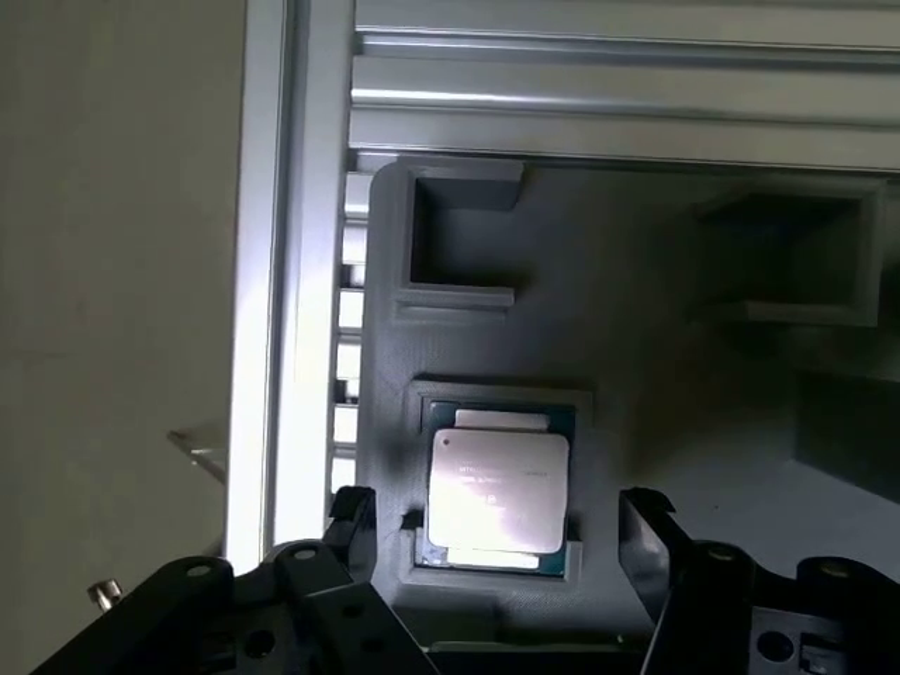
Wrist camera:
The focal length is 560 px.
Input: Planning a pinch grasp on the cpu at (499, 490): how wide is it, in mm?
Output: 42 mm
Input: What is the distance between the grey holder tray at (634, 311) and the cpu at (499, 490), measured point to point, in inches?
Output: 2.8 in
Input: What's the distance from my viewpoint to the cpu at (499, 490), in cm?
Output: 16.8 cm
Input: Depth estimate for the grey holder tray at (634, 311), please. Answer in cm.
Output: 18.0 cm
